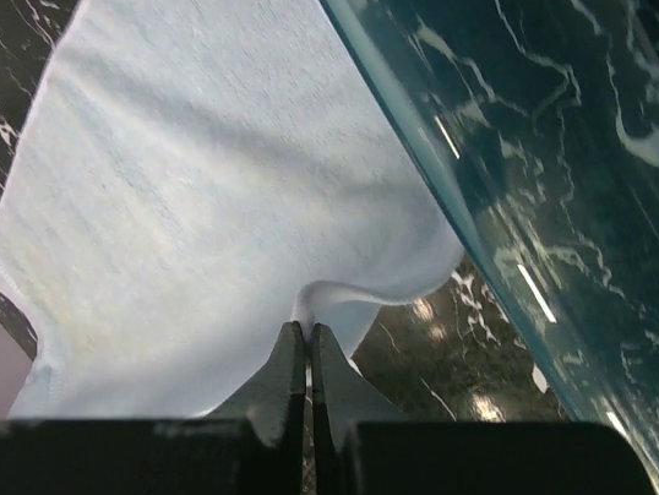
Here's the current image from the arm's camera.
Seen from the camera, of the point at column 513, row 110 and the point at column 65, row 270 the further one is the point at column 65, row 270.
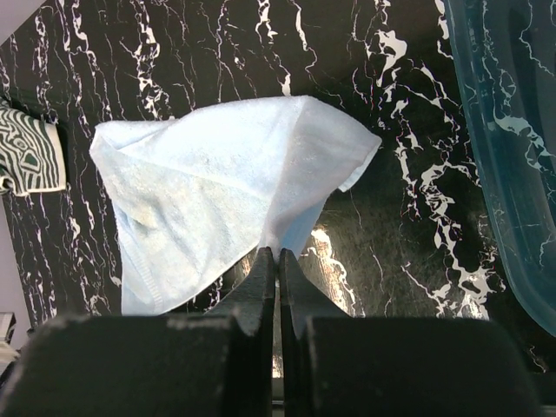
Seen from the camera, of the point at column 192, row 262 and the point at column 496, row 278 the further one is the point at column 192, row 262.
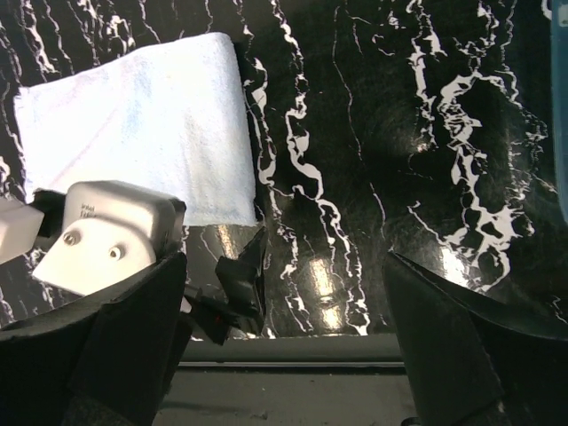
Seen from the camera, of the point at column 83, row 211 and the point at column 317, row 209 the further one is the point at column 317, row 209.
